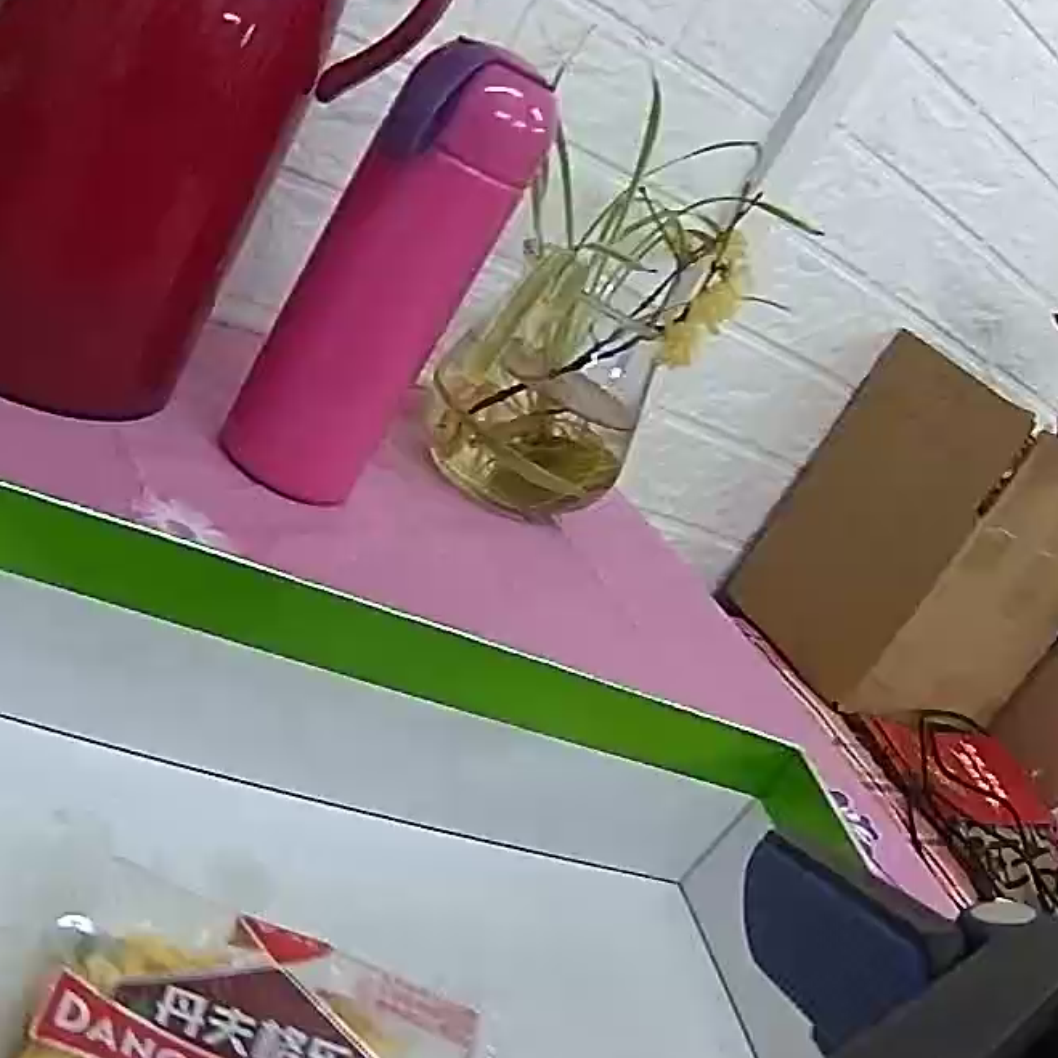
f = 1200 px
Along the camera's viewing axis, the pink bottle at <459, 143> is 42.7 centimetres out.
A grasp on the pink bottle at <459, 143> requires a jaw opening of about 6.0 centimetres.
